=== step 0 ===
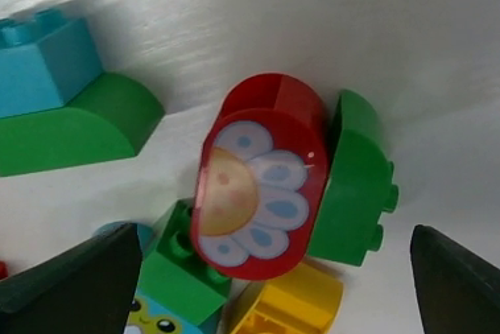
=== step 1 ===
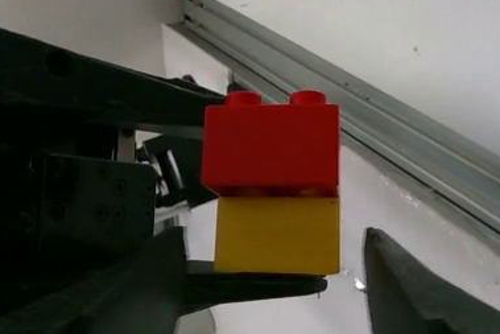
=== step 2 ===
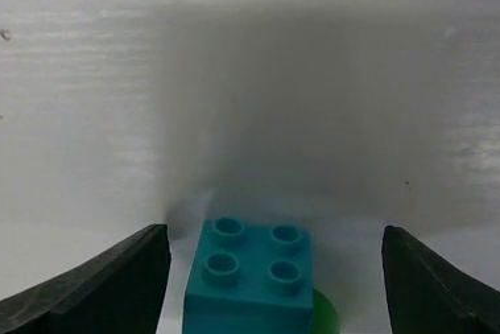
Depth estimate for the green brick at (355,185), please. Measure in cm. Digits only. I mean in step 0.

15.4

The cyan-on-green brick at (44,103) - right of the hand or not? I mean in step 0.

No.

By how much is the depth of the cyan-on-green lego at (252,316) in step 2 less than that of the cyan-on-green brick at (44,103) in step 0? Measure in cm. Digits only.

2.3

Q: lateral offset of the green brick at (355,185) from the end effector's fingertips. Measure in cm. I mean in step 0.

2.4 to the right

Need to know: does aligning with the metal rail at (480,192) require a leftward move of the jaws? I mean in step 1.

No.

